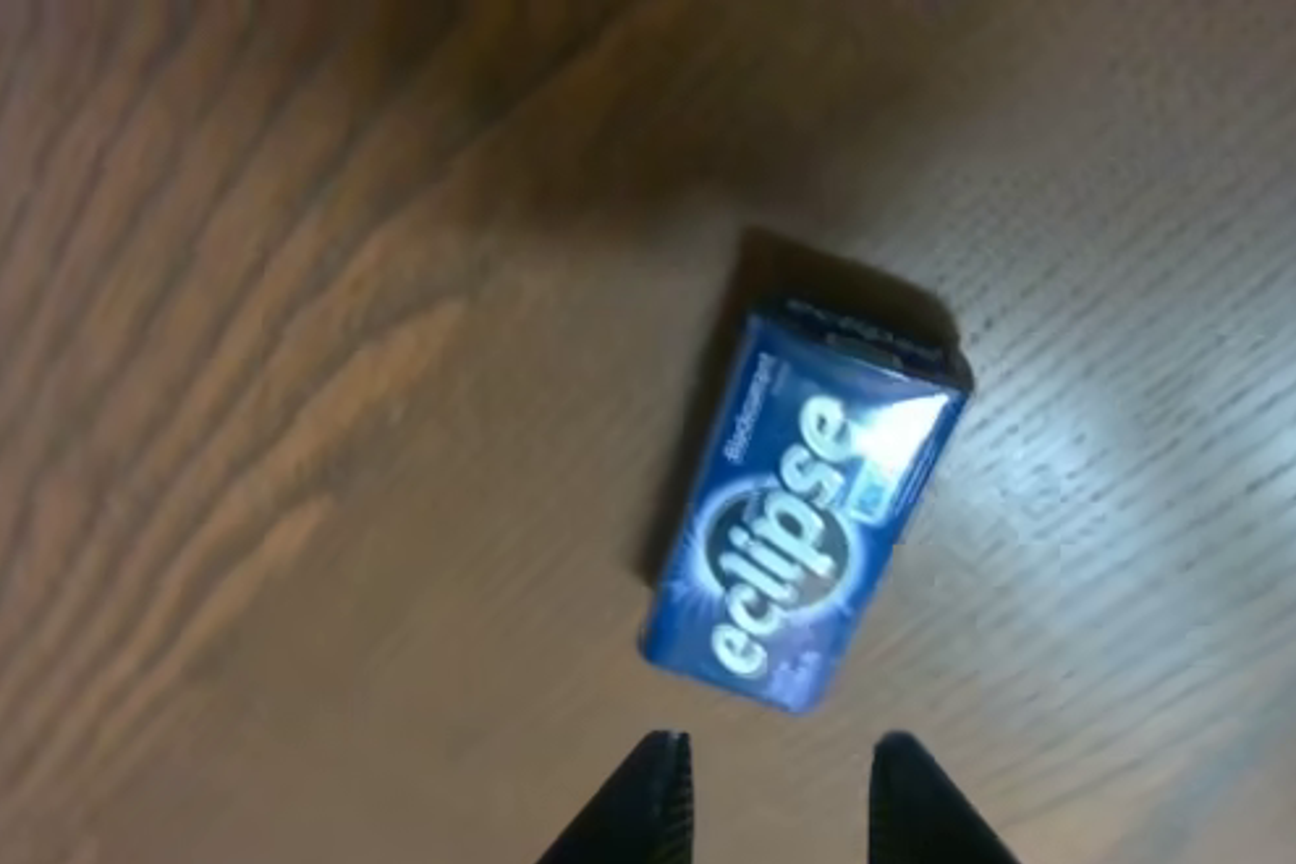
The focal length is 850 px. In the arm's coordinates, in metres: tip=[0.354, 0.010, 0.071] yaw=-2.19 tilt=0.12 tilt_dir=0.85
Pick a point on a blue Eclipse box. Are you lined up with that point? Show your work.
Blue Eclipse box: at (846, 391)
Going straight down, the gripper lands at: (811, 518)
Gap right in the image ≈ 0.005 m
Gap up in the image ≈ 0.024 m
Image right, in the arm's axes = (cos(yaw), sin(yaw)) = (cos(-2.19), sin(-2.19)) = (-0.580, -0.814)
Image up, in the arm's axes = (-sin(yaw), cos(yaw)) = (0.814, -0.580)
Move = gap right · image right + gap up · image up = 0.005 · (-0.580, -0.814) + 0.024 · (0.814, -0.580) = (0.017, -0.018) m
New position = tip + move = (0.354, 0.010) + (0.017, -0.018) = (0.371, -0.008) m
Distance to move = √(0.017² + (-0.018)²) = 0.025 m
Lined up (within 0.02 m)? 0.025 ≥ 0.02, so no
